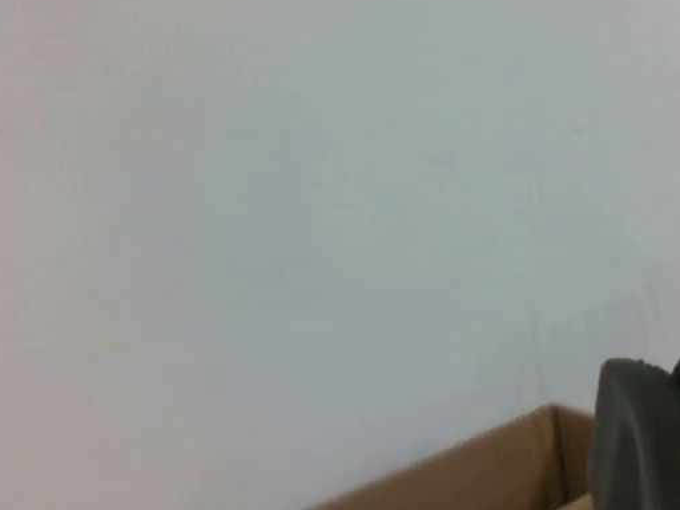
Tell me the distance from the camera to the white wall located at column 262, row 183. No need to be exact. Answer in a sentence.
In this image, the depth of the white wall located at column 262, row 183 is roughly 47 cm.

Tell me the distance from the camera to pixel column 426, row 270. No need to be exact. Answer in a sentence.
In this image, the depth of pixel column 426, row 270 is roughly 51 cm.

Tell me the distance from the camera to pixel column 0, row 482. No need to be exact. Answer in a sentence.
In this image, the depth of pixel column 0, row 482 is roughly 45 cm.

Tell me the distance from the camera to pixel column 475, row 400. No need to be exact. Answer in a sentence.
In this image, the depth of pixel column 475, row 400 is roughly 53 cm.

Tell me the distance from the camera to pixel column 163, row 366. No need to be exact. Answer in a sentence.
In this image, the depth of pixel column 163, row 366 is roughly 46 cm.

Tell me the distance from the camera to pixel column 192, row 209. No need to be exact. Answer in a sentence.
In this image, the depth of pixel column 192, row 209 is roughly 46 cm.

